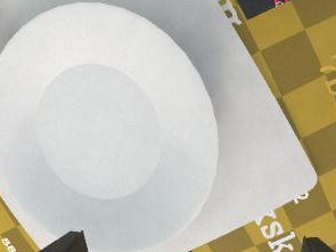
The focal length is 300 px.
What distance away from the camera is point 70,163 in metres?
0.21

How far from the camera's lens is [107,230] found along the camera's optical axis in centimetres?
20.7

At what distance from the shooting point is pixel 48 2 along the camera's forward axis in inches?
7.42

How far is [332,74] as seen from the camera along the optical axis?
16.7 centimetres

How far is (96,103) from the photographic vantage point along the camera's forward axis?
7.66 inches

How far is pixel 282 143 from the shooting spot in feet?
0.59

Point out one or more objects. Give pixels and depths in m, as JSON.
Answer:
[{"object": "plate", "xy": [102, 128], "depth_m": 0.198}]

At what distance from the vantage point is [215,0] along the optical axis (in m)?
0.17

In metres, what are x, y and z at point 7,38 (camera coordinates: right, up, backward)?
(-0.122, 0.063, -0.201)

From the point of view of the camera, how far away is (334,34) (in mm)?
160
